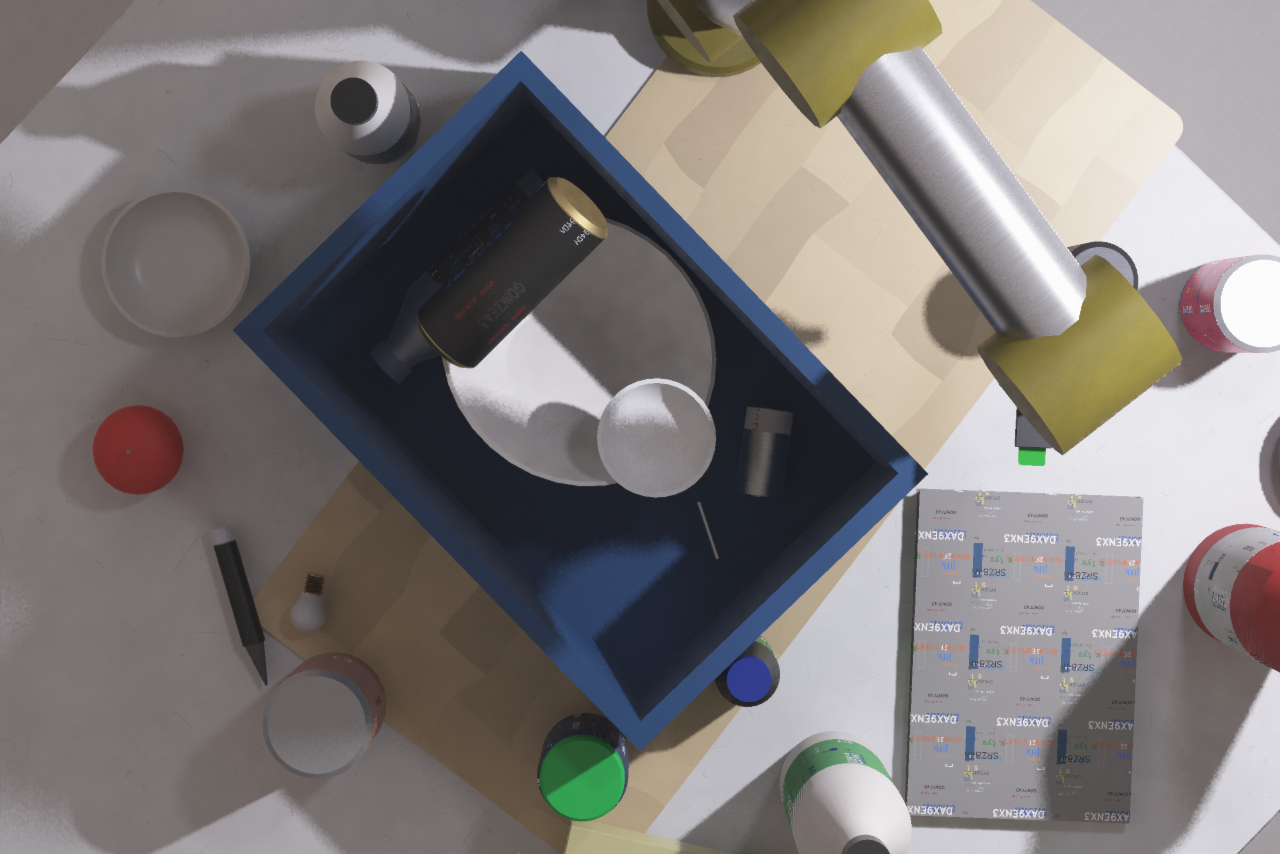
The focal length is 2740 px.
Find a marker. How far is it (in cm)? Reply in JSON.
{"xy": [240, 596], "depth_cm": 193.6}
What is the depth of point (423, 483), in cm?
184.3
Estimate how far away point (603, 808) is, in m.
1.845
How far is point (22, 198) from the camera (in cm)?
194.4
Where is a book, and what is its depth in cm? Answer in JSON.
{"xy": [1023, 655], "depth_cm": 193.7}
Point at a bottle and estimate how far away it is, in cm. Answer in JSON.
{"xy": [750, 676], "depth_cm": 184.8}
